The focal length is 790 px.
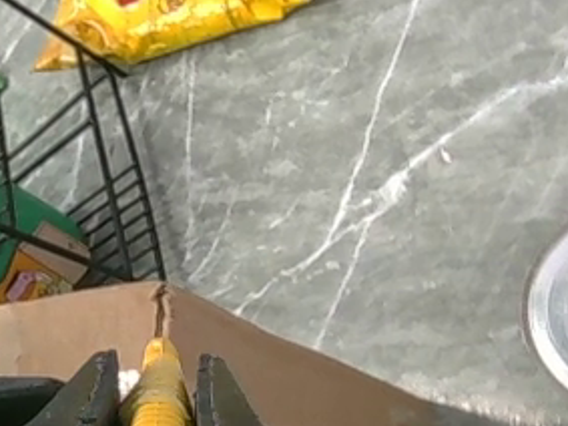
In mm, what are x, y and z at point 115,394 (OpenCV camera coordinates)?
(-26, 28, 119)

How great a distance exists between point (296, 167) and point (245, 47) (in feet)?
0.35

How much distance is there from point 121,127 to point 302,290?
0.692ft

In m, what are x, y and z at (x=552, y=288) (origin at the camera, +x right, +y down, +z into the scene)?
(0.090, 0.026, 0.278)

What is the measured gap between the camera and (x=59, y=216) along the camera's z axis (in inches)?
20.64

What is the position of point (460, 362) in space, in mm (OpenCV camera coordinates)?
(86, 74, 395)

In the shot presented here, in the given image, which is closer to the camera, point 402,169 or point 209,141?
point 402,169

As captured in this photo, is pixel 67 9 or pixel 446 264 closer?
pixel 446 264

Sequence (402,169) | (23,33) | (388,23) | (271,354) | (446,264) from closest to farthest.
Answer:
(271,354) → (446,264) → (402,169) → (388,23) → (23,33)

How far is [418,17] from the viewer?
47.6 centimetres

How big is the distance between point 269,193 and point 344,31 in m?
0.11

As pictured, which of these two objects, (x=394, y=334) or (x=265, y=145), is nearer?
(x=394, y=334)

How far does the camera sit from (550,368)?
10.59 inches

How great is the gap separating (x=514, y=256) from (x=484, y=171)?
49 mm

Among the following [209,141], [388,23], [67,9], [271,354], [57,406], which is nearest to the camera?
[57,406]

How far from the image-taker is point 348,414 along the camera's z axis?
30.1 cm

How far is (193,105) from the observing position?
550 mm

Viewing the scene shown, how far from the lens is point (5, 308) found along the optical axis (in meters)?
0.25

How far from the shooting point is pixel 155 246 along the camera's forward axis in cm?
50.7

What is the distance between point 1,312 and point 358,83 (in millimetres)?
290

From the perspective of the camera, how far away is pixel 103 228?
555 millimetres

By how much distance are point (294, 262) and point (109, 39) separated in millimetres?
241

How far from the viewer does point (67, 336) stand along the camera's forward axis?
0.23 meters
